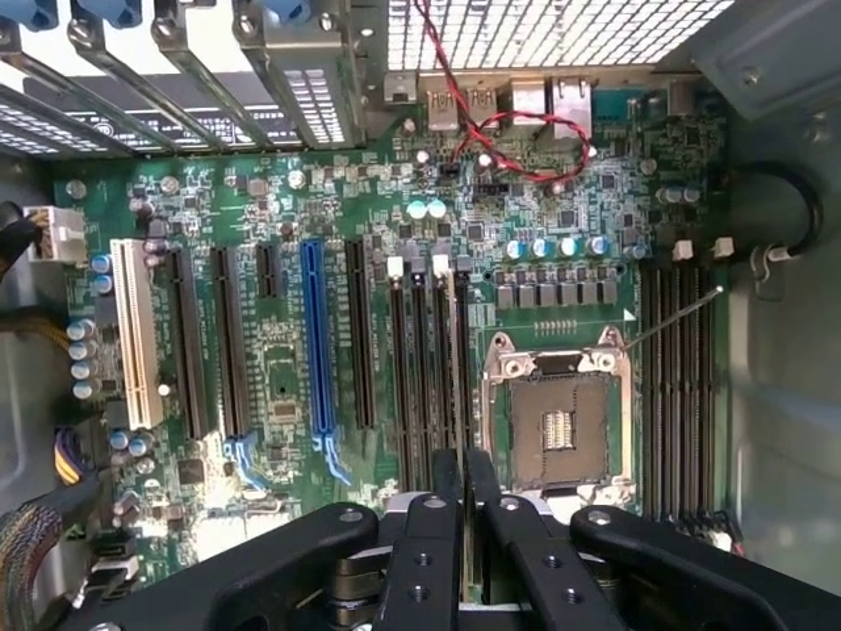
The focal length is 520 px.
Prompt: What's the grasp width for the empty CPU socket at (x=557, y=421)? Report lengths in m. Just the number.
Response: 0.048

Prompt: Checking: how far is the ram at (x=459, y=367) from my camera right now? Report lengths in m. Just the number.
Response: 0.255

Prompt: Give the depth of the empty CPU socket at (x=557, y=421) relative to the camera. Report lengths in m. Just the number.
Response: 0.261

